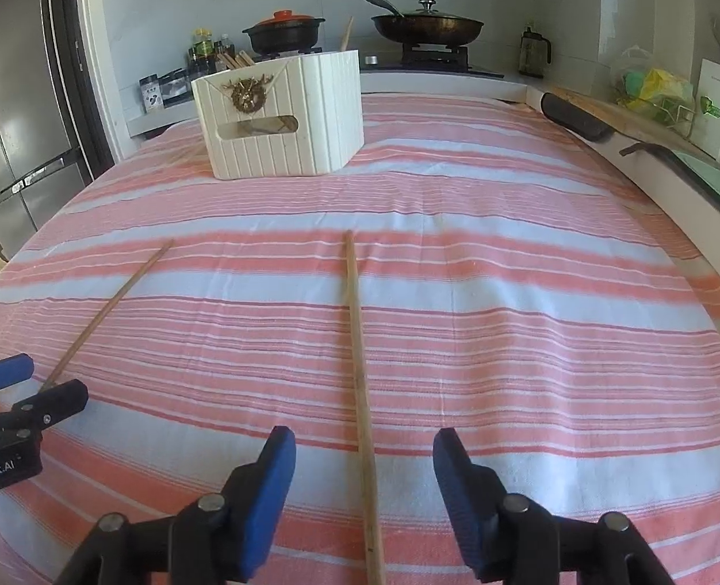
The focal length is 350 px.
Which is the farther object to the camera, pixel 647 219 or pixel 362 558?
pixel 647 219

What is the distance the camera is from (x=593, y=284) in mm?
199

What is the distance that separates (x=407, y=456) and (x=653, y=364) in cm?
15.3

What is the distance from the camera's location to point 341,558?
9.5 cm

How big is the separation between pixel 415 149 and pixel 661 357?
1.076 feet

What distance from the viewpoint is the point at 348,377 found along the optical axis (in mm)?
158

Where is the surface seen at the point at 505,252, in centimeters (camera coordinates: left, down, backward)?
(-9.8, -2.9, -22.6)

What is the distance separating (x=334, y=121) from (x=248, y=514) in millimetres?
333

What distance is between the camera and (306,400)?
0.149 metres

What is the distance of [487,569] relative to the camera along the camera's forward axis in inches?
2.15

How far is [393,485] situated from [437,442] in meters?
0.027

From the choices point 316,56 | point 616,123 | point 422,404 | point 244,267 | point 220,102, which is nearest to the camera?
point 422,404

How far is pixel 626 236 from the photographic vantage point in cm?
24.6

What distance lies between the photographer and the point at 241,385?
0.156 m

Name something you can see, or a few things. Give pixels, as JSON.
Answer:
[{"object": "fridge", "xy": [7, 133]}]

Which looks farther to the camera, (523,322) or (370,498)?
(523,322)

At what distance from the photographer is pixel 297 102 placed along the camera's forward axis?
0.293 m

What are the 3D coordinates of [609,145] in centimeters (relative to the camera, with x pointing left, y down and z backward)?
(-33.6, -21.5, -36.4)
